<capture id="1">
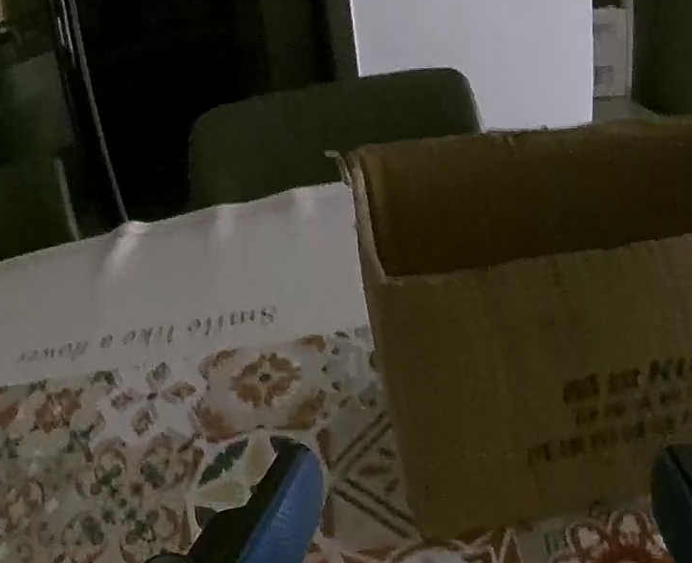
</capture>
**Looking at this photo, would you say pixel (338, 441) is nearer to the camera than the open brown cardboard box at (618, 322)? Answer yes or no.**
No

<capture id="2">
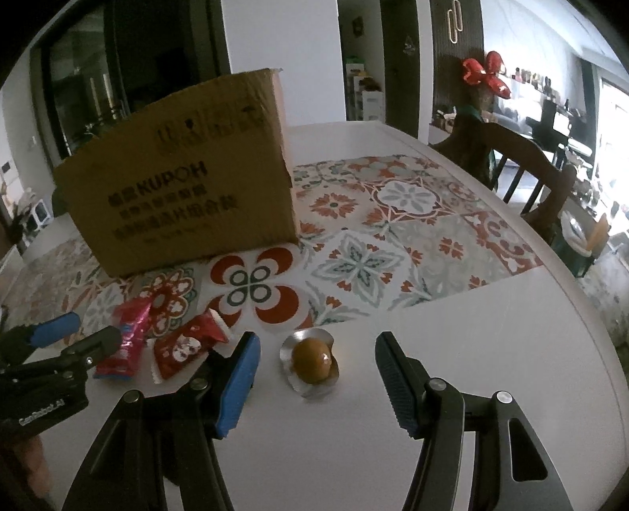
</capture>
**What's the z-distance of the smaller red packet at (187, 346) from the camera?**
136 mm

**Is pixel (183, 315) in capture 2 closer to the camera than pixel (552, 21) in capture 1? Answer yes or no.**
Yes

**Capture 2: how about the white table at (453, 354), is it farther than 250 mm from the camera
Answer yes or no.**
No

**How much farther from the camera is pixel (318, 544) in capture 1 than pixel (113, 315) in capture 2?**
117 mm

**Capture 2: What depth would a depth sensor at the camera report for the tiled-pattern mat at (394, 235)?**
223 mm

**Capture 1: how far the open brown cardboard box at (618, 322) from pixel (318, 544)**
189 mm

